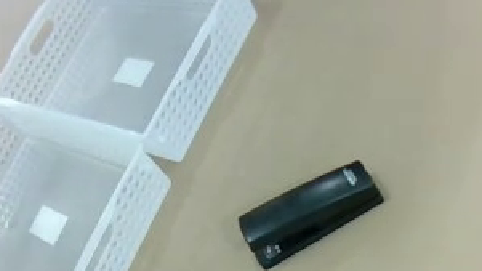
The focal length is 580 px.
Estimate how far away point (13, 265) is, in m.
0.652
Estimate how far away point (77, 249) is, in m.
0.611
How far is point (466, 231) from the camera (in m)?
0.430
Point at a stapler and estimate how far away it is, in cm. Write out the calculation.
Position in the image: (311, 214)
Edges: (248, 246), (370, 175)
Size in pixels = sqrt((370 - 248)**2 + (246 - 175)**2) = 141 px
Real size ~ 11.3 cm
Distance = focal length * real size / size in pixels = 580 * 11.3 / 141 = 46.5 cm
